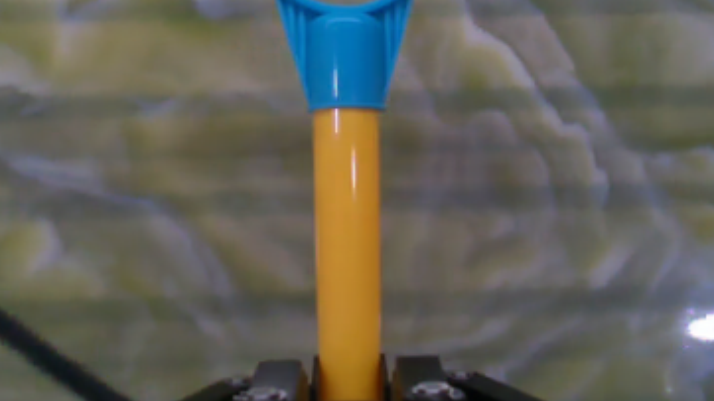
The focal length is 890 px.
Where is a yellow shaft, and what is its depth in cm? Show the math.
Location: (348, 129)
Edge pixels: (316, 256), (379, 254)
Apparent span = √((379 − 316)² + (256 − 254)²) = 63 px
True span ≈ 1.1 cm
Distance = focal length × true span / apparent span = 890 × 1.1 / 63 = 15.5 cm
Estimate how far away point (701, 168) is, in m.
0.35
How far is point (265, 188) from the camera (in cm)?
35.0
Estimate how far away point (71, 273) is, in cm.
34.3
